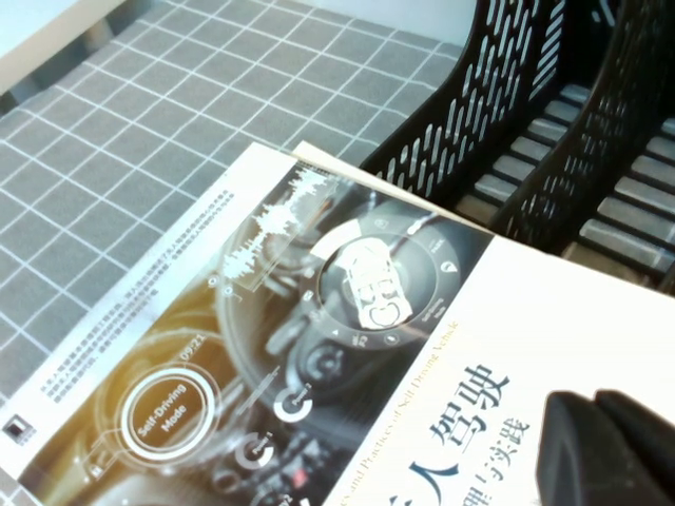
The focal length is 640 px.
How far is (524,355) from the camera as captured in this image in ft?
0.80

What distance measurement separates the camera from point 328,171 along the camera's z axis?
319mm

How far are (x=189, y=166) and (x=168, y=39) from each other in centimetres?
18.3

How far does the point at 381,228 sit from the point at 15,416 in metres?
0.17

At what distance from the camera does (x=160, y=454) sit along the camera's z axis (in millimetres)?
245

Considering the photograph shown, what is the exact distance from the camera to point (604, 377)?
0.23m

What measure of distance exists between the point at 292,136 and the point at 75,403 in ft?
1.06

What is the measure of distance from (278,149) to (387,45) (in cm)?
15.1

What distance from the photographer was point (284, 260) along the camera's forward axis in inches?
11.46

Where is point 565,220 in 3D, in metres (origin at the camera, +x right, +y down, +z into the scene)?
(0.150, -0.030, 0.419)

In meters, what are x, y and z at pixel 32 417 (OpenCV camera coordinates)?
(-0.123, 0.062, 0.263)

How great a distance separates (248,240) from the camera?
0.30m

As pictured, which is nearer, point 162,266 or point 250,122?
point 162,266

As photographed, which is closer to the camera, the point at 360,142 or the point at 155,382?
the point at 155,382

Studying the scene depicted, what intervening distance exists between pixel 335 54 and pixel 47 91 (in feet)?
0.91

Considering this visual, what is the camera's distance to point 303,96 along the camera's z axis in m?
0.56

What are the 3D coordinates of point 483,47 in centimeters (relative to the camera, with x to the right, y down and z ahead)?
(9.4, -13.9, 40.9)

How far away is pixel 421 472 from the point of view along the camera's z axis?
0.23 m

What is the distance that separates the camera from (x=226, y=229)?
12.12 inches

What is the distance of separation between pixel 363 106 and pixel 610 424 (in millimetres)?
471

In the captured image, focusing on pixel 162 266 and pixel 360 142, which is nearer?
pixel 162 266
